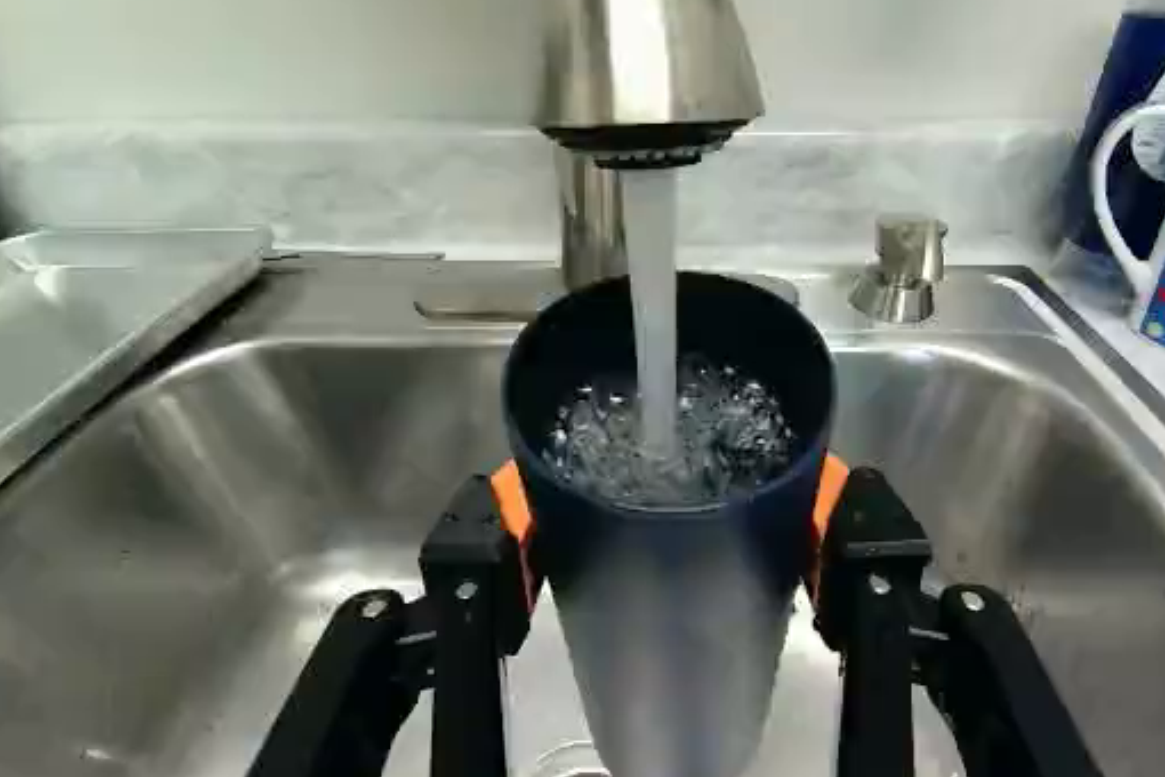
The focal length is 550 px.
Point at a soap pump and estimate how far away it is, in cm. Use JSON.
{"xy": [903, 266], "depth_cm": 33.9}
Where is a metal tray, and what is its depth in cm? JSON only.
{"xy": [76, 332], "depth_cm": 35.9}
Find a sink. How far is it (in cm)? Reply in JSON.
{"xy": [307, 492], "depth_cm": 38.7}
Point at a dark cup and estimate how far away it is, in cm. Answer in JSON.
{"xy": [668, 638], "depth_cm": 11.0}
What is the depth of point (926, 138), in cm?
38.7
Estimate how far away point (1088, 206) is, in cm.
35.2
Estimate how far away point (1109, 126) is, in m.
0.325
